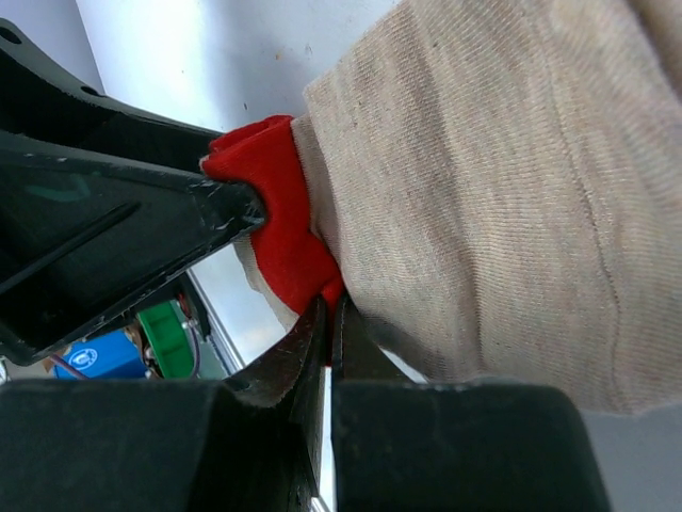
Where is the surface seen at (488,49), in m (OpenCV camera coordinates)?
(0.023, -0.033, 0.068)

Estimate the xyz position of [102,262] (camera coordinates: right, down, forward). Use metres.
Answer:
(-0.075, 0.003, 0.126)

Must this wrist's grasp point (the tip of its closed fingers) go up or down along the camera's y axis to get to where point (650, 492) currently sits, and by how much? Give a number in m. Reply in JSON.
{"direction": "down", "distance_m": 0.027}

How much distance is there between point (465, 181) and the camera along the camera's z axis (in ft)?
0.26

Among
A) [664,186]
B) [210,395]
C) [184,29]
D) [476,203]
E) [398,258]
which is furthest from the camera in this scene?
[184,29]

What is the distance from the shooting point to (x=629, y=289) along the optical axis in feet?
0.20

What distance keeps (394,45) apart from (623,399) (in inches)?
2.94

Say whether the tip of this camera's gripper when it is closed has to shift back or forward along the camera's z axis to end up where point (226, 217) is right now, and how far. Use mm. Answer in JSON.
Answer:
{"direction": "back", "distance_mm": 25}

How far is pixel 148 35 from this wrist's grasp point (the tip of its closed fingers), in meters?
0.23

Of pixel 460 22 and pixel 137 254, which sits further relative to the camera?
pixel 137 254

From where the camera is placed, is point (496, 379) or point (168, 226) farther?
point (168, 226)

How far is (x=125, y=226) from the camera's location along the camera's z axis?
0.402 feet

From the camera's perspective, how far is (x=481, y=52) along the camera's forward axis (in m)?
0.07

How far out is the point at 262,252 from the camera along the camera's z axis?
5.27 inches

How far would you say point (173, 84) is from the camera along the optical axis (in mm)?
257

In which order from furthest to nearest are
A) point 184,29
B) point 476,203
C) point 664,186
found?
point 184,29 > point 476,203 > point 664,186

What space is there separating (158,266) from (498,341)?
99 mm

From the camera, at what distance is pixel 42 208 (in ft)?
0.39

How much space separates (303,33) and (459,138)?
70 millimetres

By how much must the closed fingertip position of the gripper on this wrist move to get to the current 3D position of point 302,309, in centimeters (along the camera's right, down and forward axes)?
(-1.0, 0.0, -1.3)

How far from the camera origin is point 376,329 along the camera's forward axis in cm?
11.9

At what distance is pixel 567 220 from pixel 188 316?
1.835 feet

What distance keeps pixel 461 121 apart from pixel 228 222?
7.6cm

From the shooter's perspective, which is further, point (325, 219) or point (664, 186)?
point (325, 219)

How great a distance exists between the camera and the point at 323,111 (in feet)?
0.35

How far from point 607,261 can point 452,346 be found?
0.04m

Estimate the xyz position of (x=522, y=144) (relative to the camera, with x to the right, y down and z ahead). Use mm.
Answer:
(28, -18, 68)
